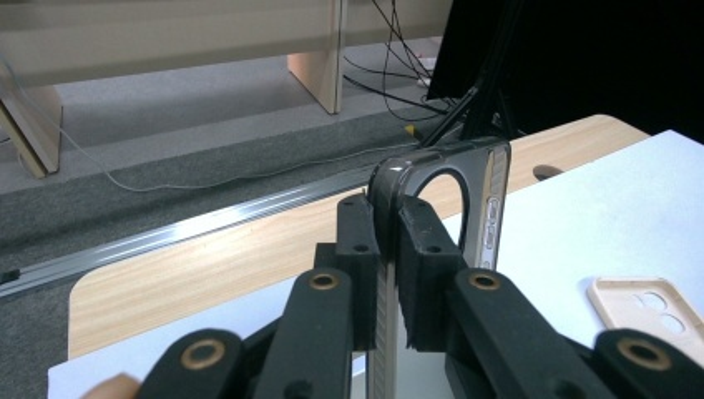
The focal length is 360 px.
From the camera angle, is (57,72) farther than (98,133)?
No

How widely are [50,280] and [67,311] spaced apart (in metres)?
0.135

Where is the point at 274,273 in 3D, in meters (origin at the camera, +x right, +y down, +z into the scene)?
(-0.073, 0.069, 0.340)

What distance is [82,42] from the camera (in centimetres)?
116.3

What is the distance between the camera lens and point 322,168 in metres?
1.491

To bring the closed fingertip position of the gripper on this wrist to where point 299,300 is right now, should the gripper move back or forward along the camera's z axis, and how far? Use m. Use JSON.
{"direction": "back", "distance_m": 0.048}

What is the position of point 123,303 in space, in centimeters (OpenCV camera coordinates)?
(-19.6, 8.9, 30.7)

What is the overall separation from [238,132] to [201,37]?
0.431m

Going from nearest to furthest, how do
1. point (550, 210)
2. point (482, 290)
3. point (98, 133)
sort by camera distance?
point (482, 290), point (550, 210), point (98, 133)

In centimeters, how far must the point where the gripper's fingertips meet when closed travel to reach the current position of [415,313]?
3.9

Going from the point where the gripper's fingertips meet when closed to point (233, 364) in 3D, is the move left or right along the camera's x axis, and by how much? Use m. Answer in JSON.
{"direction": "left", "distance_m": 0.027}

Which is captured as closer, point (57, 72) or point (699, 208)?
point (699, 208)

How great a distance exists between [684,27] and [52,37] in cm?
178.5

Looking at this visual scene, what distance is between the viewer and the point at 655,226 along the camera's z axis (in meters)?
0.393

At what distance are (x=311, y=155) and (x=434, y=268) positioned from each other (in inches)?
59.11

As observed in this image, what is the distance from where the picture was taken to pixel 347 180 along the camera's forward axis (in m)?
1.447

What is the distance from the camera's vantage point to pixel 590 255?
0.356m

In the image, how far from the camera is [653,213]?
409 millimetres

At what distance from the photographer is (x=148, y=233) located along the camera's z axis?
1.185m

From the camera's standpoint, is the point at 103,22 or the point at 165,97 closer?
the point at 103,22

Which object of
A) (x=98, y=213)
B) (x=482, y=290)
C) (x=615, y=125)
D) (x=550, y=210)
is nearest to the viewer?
(x=482, y=290)

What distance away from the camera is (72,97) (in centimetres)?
176.1

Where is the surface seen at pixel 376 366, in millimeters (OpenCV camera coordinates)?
(7, 49, 106)

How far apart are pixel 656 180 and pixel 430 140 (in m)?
1.075

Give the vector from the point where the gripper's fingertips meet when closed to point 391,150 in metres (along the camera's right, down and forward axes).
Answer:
(0.166, -0.229, 1.504)

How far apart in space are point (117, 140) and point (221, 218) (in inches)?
27.90

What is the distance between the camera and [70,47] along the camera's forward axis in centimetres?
115.8
